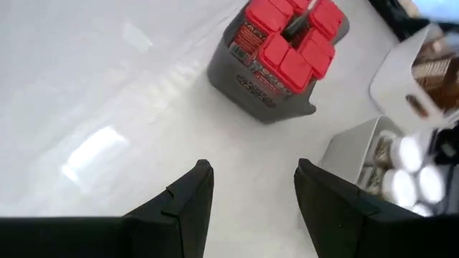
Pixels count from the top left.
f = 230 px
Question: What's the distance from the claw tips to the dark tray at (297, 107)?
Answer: around 18.2 centimetres

